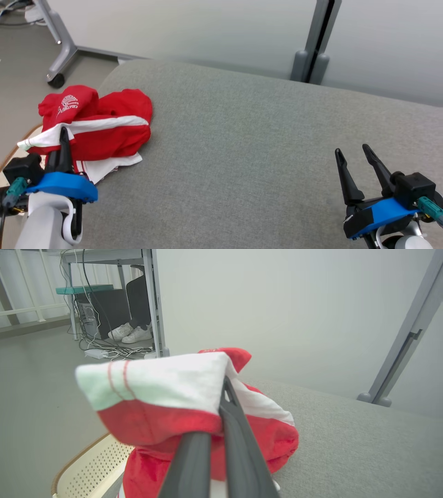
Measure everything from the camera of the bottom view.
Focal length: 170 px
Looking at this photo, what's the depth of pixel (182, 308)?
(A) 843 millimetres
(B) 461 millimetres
A
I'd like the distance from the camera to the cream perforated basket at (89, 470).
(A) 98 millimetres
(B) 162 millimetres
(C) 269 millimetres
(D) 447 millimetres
D
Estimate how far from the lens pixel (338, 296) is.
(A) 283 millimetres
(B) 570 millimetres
B
